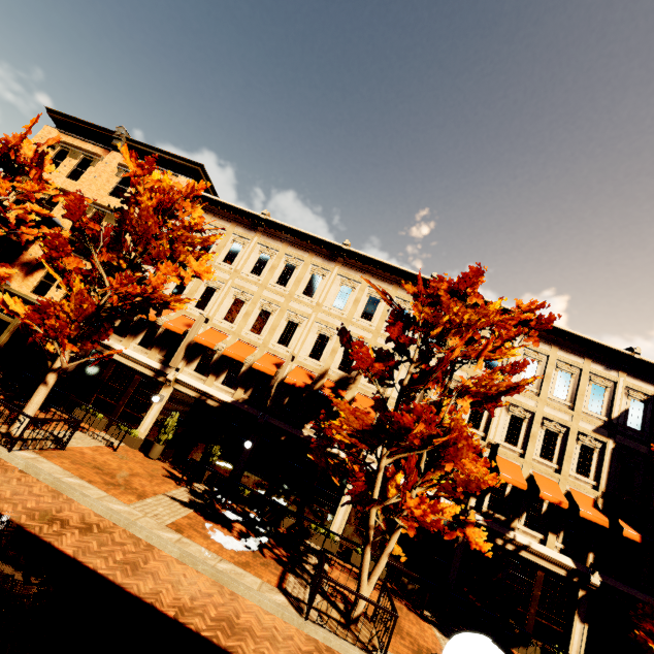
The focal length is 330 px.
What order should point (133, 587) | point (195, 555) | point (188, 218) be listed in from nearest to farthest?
point (133, 587), point (195, 555), point (188, 218)

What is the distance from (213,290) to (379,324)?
920 centimetres

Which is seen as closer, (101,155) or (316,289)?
(316,289)

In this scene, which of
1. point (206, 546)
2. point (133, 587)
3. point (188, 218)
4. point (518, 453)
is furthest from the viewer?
point (188, 218)

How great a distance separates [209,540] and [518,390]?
34.0 ft

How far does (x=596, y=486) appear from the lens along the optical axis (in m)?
14.6

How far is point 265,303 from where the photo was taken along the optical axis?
694 inches

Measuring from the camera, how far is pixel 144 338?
17.3m

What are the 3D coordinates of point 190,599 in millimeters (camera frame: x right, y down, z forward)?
(-2908, 5798, 7033)

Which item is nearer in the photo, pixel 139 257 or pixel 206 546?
pixel 206 546

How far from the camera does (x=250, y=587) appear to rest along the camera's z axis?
8223 millimetres

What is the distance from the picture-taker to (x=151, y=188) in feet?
39.1

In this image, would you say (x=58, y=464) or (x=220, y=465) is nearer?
(x=58, y=464)

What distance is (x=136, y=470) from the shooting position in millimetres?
12460

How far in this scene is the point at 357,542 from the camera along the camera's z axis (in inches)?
558

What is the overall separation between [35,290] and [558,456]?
27.8 m

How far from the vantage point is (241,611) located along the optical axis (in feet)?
24.4

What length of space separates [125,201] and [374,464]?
47.0ft

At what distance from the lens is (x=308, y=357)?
16708 mm

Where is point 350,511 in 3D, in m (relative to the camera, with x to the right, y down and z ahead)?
(1.01, 8.08, 14.52)

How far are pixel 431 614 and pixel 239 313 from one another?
1487cm

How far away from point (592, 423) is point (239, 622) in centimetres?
1654

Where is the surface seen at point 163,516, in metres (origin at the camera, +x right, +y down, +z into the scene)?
(-4.86, 5.62, 9.82)
